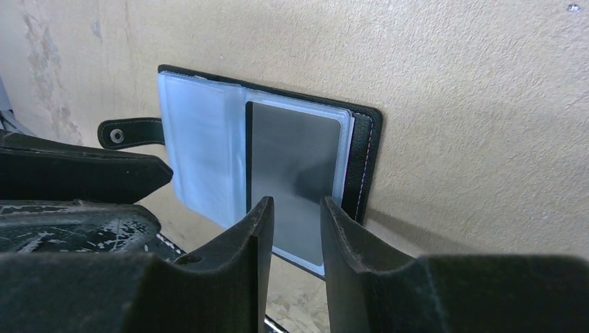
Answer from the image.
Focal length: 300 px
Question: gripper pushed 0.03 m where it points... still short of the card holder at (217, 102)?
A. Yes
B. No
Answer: A.

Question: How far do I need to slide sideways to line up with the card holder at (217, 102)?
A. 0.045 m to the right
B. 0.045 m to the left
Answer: B.

